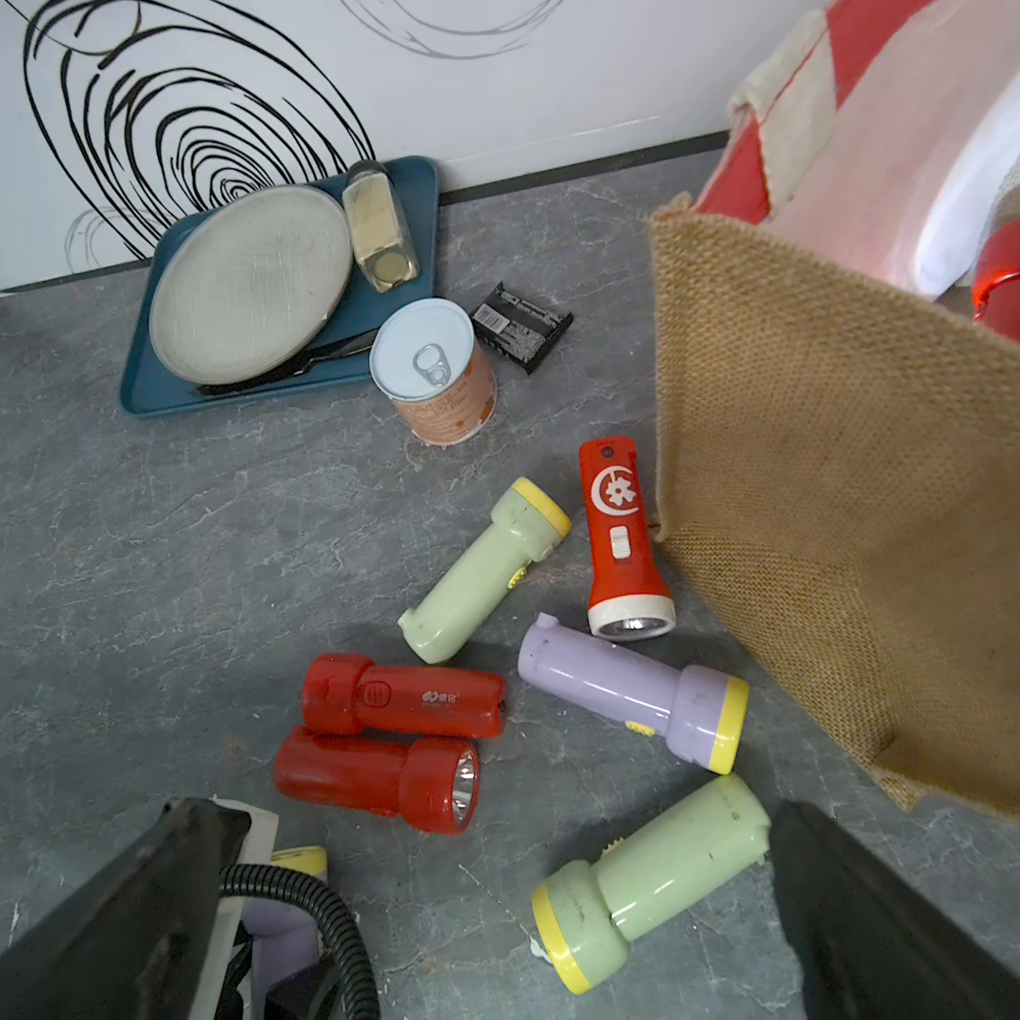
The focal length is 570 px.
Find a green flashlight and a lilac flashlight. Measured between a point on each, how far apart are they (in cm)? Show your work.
Green flashlight: pixel (596, 904), depth ~ 26.9 cm
Lilac flashlight: pixel (687, 706), depth ~ 28.6 cm
Offset in the image plane ~ 9.5 cm
Depth offset = 28.6 - 26.9 = 1.7 cm
Straight-line distance = sqrt(offset in the image plane**2 + depth offset**2) = sqrt(9.5**2 + 1.7**2) = 9.7 cm
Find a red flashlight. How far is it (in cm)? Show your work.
Pixel: (630, 600)
Edges: (596, 439), (636, 638)
Apparent span = sqrt((636 - 596)**2 + (638 - 439)**2) = 203 px
Physical span ~ 11.6 cm
Depth = focal length * physical span / apparent span = 570 * 11.6 / 203 = 32.6 cm
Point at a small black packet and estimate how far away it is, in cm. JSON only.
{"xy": [517, 324], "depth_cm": 43.1}
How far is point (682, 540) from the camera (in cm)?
33.4
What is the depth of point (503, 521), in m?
0.348
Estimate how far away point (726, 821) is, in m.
0.272
